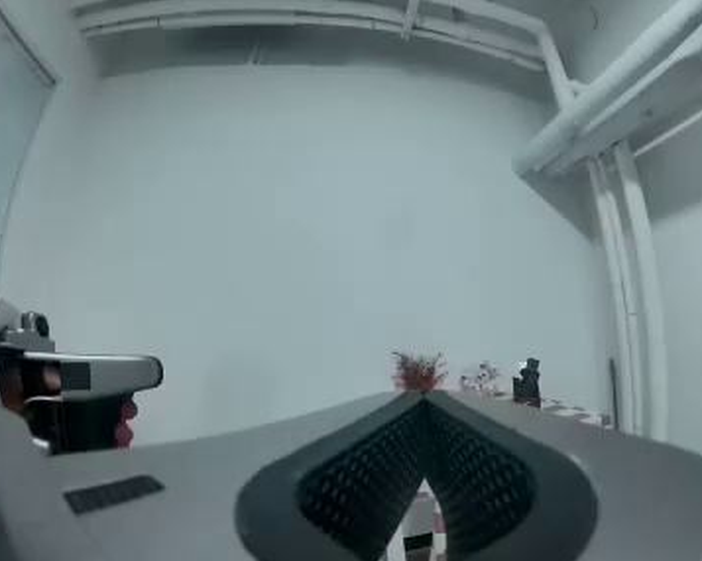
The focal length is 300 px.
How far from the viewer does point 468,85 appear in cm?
160.1

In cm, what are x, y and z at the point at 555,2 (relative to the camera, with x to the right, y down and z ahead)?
(126.0, -185.6, 116.9)

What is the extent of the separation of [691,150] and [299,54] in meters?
2.234

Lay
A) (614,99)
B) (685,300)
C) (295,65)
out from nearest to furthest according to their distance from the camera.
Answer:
1. (614,99)
2. (685,300)
3. (295,65)

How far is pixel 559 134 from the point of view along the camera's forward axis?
1.109 meters

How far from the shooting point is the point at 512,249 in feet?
4.819

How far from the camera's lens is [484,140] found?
154.8 cm

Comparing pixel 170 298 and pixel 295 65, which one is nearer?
pixel 170 298

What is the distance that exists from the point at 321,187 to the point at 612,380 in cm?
206.8

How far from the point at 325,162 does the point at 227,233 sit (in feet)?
1.939

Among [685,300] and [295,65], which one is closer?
[685,300]

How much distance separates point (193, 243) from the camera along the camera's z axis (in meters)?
1.384

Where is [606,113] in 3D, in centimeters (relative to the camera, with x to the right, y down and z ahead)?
(117.7, -78.9, 93.8)

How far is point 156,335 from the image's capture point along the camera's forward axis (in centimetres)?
131.9

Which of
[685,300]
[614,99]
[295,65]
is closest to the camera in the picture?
[614,99]

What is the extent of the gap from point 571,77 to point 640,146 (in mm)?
648

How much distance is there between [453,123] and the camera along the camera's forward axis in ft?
5.085

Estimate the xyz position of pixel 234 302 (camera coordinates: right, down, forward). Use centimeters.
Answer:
(-52.4, 10.1, 136.1)

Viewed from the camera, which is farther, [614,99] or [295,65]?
[295,65]

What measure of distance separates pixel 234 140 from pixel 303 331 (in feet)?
3.367

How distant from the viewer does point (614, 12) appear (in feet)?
2.717

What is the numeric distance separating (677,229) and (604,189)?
1.440 feet

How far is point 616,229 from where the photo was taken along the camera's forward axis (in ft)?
3.666
